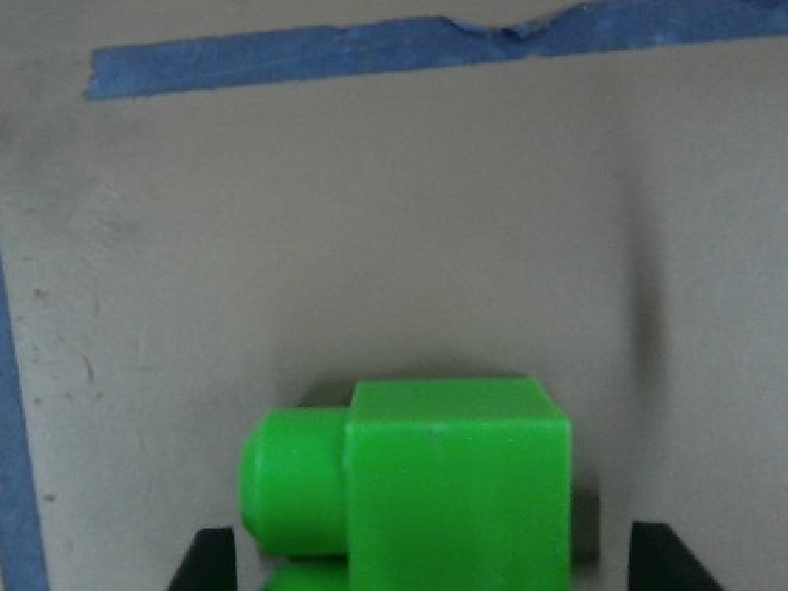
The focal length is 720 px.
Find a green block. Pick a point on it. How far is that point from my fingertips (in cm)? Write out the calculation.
Where the fingertips would meet: pixel (429, 548), depth ≈ 16.0 cm
Green block: pixel (432, 483), depth ≈ 12.1 cm
Ahead = object depth - fingertip depth = 12.1 - 16.0 = -3.9 cm
Right of the fingertips ≈ -0.2 cm
Down from the fingertips ≈ -2.5 cm
Distance = √(ahead² + right² + down²) = √((-3.9)² + (-0.2)² + (-2.5)²) = 4.6 cm
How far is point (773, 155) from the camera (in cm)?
14.4
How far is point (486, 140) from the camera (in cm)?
14.5
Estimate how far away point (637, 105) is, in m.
0.143
